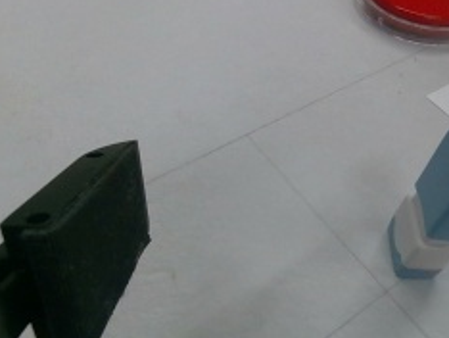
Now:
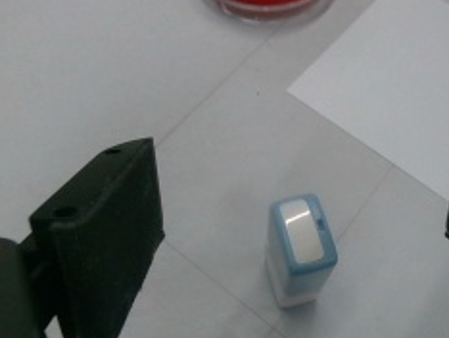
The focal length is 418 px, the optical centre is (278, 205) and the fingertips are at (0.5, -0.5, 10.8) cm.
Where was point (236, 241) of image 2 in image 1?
[362, 204]
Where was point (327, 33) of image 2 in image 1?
out of view
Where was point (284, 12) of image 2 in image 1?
[434, 34]
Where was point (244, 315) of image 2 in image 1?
[358, 271]
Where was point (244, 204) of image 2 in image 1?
[374, 176]
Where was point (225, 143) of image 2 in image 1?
[363, 122]
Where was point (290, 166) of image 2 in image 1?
[423, 155]
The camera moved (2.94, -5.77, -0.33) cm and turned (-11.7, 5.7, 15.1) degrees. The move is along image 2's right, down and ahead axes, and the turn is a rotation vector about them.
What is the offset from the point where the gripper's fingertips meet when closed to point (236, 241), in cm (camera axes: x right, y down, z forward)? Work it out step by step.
Match in image 1: (362, 204)
Lens distortion: small
With the camera's turn undone = (362, 204) rotated by (11.7, -5.7, -15.1) degrees = (307, 102)
Disparity in y = 102 - 241 = -139 px
Pixels from centre = 102 - 205 = -103 px
Depth = (focal length * move down - pixels from centre * move ahead) / disparity = (418 * (-5.77) - (-103) * (-0.33)) / (-139) = (-2411.86 - 33.99) / (-139) = -2445.85 / (-139) = 17.6 cm
Right of the camera = (x - centre x) * depth / focal length = (236 - 278) * 17.6 / 418 = -1.8 cm
Down from the camera = (y - centre y) * depth / focal length = (241 - 205) * 17.6 / 418 = 1.5 cm
From the fingertips = (right, down, depth) - fingertips = (-1.8, 1.5, 17.6) - (0.5, -0.5, 10.8) = (-2.3, 2.0, 6.8) cm
Would the fingertips close on that exact spot? no
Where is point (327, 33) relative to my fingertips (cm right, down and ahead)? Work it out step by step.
Match in image 1: out of view, so can't triangulate
Estimated depth ≈ 22.1 cm
Right of the camera = (x - centre x) * depth / focal length = (327 - 278) * 22.1 / 418 = 2.6 cm
Down from the camera = (y - centre y) * depth / focal length = (33 - 205) * 22.1 / 418 = -9.1 cm
From the fingertips = (right, down, depth) - fingertips = (2.6, -9.1, 22.1) - (0.5, -0.5, 10.8) = (2.1, -8.6, 11.3) cm
Would the fingertips close on that exact spot? no
